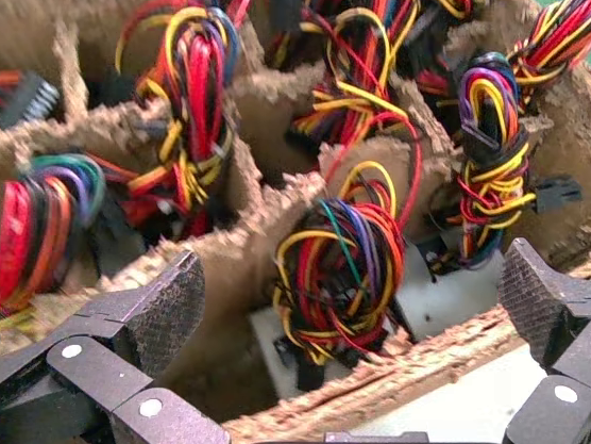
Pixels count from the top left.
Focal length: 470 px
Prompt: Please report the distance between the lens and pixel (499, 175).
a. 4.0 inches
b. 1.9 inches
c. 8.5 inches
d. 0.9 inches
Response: c.

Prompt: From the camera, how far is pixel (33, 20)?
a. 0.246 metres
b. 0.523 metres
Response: a.

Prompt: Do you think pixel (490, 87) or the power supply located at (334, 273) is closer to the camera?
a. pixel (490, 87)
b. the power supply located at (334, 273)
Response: a.

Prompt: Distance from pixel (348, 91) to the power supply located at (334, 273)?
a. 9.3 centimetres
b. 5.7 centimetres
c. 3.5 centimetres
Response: a.

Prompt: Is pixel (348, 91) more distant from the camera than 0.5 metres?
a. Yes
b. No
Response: b.

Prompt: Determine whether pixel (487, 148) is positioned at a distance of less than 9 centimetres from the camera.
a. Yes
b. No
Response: b.

